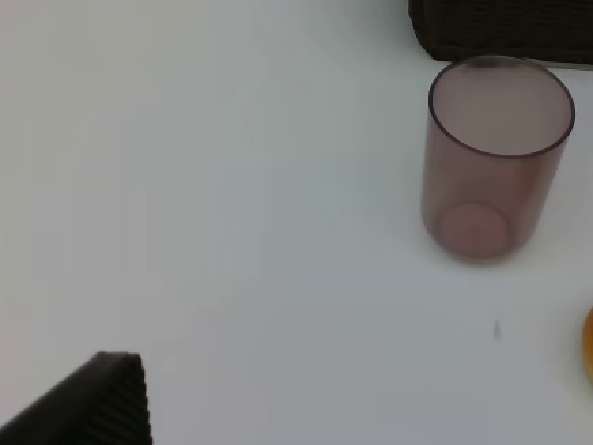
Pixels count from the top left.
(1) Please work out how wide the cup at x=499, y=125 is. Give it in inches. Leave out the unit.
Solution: 2.5
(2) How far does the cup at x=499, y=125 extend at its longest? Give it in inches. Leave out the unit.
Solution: 4.3
